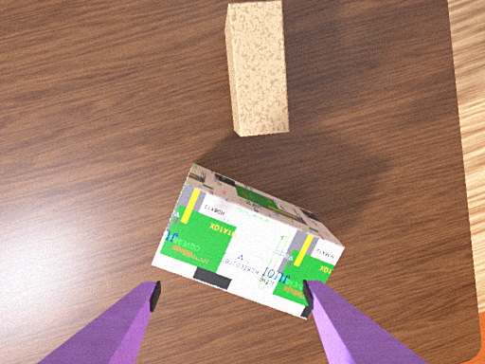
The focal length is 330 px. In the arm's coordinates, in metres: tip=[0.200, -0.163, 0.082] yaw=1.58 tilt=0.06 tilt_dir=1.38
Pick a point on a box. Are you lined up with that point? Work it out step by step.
Box: pixel (246, 241)
Where the gripper would land: (228, 249)
Error right in the picture: about 0.010 m
Error up in the picture: about 0.004 m
Picture right, in the arm's axes = (cos(yaw), sin(yaw)) = (cos(1.58), sin(1.58)) = (-0.009, 1.000)
Picture up, in the arm's axes = (-sin(yaw), cos(yaw)) = (-1.000, -0.009)
Move = error right * picture right + error up * picture up = 0.010 * (-0.009, 1.000) + 0.004 * (-1.000, -0.009) = (-0.004, 0.010) m
New position = tip + move = (0.200, -0.163) + (-0.004, 0.010) = (0.196, -0.153) m
Distance to move = sqrt((-0.004)^2 + 0.010^2) = 0.011 m
Lined up (within 0.02 m)? 0.011 < 0.02, so yes
